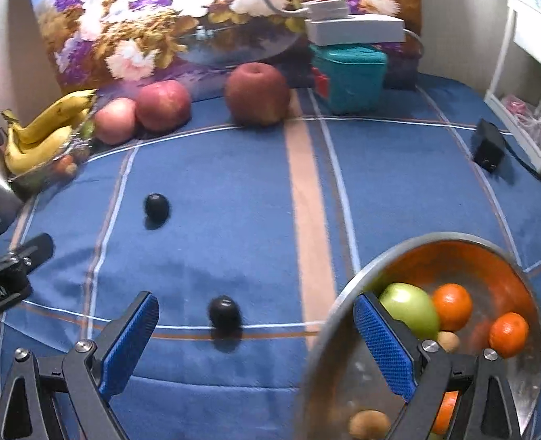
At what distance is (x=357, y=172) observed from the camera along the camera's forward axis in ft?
0.75

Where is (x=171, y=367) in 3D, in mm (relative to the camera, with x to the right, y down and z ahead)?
(-72, 110, 150)

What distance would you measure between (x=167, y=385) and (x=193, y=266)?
3.94 inches

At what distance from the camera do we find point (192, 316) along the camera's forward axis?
0.562ft

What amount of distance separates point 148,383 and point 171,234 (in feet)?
0.43

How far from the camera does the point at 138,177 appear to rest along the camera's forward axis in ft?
0.83

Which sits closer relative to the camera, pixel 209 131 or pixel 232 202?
pixel 232 202

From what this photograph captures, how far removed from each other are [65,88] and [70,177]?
0.562ft

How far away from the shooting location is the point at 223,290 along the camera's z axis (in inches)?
7.11

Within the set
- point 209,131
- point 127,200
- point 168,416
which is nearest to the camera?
point 168,416

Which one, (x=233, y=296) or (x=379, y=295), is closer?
(x=379, y=295)

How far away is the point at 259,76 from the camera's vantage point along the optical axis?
23.2 centimetres

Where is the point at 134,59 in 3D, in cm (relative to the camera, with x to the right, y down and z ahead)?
(-19.1, -23.5, 26.3)

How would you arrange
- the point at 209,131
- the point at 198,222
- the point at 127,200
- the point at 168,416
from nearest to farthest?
the point at 168,416 → the point at 198,222 → the point at 127,200 → the point at 209,131

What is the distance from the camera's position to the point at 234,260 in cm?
19.2

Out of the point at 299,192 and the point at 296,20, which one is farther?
the point at 296,20

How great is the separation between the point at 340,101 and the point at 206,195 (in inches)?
7.59

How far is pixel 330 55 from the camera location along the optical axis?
0.22m

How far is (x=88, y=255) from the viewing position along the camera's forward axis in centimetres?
20.6

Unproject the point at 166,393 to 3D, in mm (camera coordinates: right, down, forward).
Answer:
(-75, 129, 138)

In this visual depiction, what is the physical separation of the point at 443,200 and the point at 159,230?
0.28 m

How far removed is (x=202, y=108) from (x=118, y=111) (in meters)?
0.12

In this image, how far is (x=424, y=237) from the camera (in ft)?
0.51
